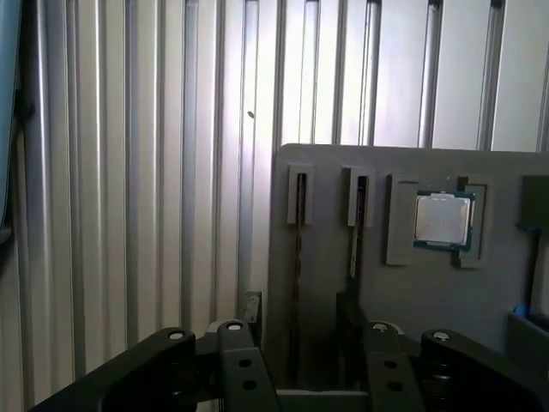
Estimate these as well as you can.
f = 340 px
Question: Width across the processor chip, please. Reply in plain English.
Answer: The breadth of the processor chip is about 33 millimeters.

